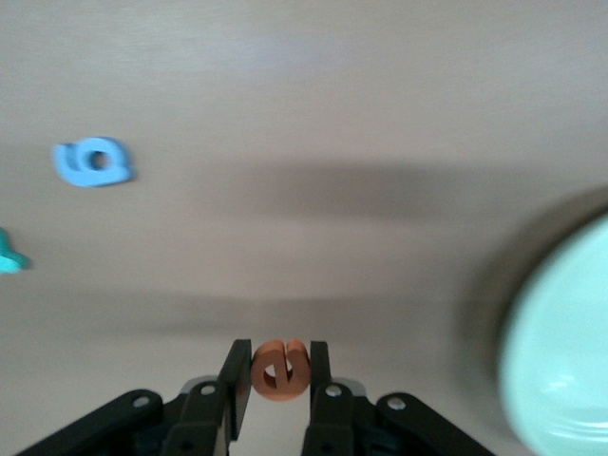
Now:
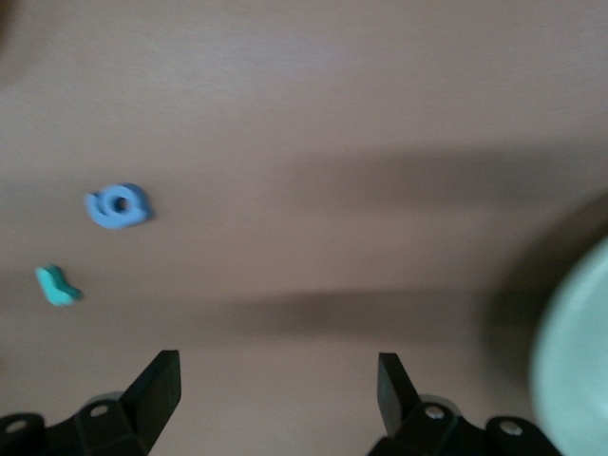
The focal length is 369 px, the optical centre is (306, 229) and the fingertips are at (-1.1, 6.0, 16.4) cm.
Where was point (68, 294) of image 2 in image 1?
[13, 261]
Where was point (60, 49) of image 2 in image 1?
out of view
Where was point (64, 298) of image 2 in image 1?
[7, 265]
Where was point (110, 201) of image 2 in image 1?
[85, 155]
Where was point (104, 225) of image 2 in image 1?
[72, 182]
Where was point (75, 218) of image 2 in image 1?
[34, 171]
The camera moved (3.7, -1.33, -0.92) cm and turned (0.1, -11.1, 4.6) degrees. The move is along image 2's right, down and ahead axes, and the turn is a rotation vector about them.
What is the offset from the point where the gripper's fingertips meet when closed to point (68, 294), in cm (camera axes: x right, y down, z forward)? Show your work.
Match in image 1: (13, 261)
Lens distortion: small
Corrected for the turn = (13, 261) rotated by (-0.1, 11.1, -4.6) degrees = (118, 276)
Disparity in x = 118 − 68 = 50 px
Pixels from centre = 118 − 306 = -188 px
Depth = (focal length × move right − pixels from centre × move ahead) / disparity = (369 × 3.7 − (-188) × (-0.92)) / 50 = (1365.3 − 172.96) / 50 = 1192.34 / 50 = 23.8 cm
Right of the camera ≈ -15.6 cm
Down from the camera ≈ 4.3 cm
From the fingertips = (right, down, depth) − fingertips = (-15.6, 4.3, 23.8) − (-1.1, 6.0, 16.4) = (-14.5, -1.7, 7.4) cm
Between the fingers? no
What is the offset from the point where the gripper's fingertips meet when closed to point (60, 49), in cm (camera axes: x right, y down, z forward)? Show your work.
Match in image 1: out of view, so can't triangulate
Depth by eye ≈ 19.9 cm
Right of the camera ≈ -13.5 cm
Down from the camera ≈ -9.8 cm
From the fingertips = (right, down, depth) − fingertips = (-13.5, -9.8, 19.9) − (-1.1, 6.0, 16.4) = (-12.4, -15.8, 3.5) cm
Between the fingers? no
